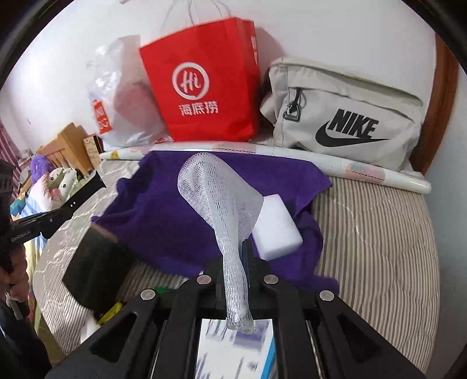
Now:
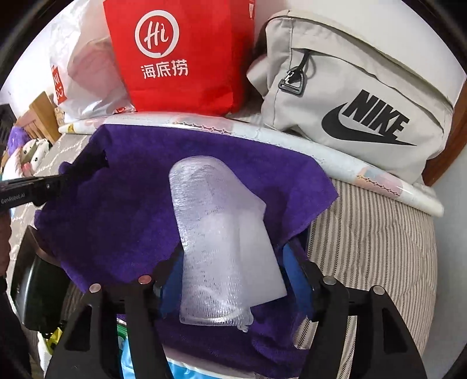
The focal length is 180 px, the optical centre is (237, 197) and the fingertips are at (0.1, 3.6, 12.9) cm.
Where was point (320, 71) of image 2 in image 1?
[309, 101]
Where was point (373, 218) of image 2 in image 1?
[364, 200]
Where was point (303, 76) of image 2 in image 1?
[298, 107]
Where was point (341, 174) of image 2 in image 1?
[334, 170]
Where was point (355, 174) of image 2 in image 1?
[344, 169]
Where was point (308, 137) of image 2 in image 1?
[308, 149]
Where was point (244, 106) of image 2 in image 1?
[260, 132]
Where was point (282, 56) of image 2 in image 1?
[283, 93]
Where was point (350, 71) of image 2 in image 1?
[328, 97]
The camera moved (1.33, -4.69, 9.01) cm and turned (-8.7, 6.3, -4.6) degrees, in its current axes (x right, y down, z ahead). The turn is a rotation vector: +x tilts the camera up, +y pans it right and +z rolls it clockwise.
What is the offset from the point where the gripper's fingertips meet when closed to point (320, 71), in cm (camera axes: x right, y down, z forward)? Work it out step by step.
Match in image 1: (309, 101)
Lens distortion: too large to triangulate
Depth ~ 15.3 cm
Right of the camera ~ 9.6 cm
Down from the camera ~ -14.7 cm
Offset = (right, down, depth) - fingertips = (9.6, -14.7, 15.3) - (0.1, 3.6, 12.9) = (9.5, -18.3, 2.4) cm
Would closing now pinch that exact spot? no
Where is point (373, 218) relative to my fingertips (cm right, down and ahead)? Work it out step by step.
Match in image 1: (364, 200)
Lens distortion: large, but it has little effect on this depth
Corrected for the turn = (364, 200) rotated by (8.7, -6.3, 4.6) degrees = (337, 182)
Shift in x = 337 - 373 = -36 px
Pixels from centre = 337 - 237 = 100 px
Depth = (focal length * move right - pixels from centre * move ahead) / shift = (180 * 1.33 - 100 * 9.01) / (-36) = (239.4 - 901) / (-36) = -661.6 / (-36) = 18.4 cm
Right of the camera ~ 17.6 cm
Down from the camera ~ 2.7 cm
Offset = (right, down, depth) - fingertips = (17.6, 2.7, 18.4) - (0.1, 3.6, 12.9) = (17.5, -0.9, 5.5) cm
Would closing now pinch that exact spot? no
